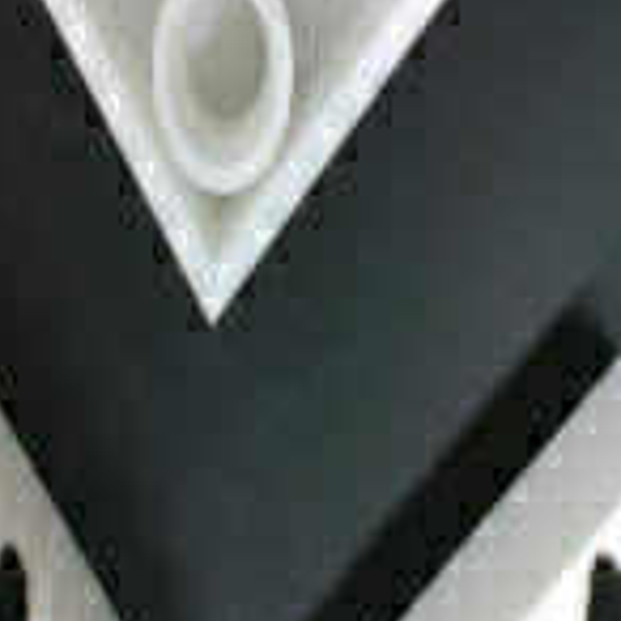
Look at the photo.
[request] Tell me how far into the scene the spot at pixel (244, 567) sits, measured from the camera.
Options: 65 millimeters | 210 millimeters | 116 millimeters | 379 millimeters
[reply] 210 millimeters
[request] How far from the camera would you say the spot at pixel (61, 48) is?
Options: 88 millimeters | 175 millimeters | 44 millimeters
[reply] 175 millimeters
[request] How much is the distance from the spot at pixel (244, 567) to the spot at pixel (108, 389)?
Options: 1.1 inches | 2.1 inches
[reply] 2.1 inches
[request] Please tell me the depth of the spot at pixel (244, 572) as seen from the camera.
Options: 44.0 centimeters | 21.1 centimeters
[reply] 21.1 centimeters
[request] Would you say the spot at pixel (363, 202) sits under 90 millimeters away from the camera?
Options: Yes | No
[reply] No
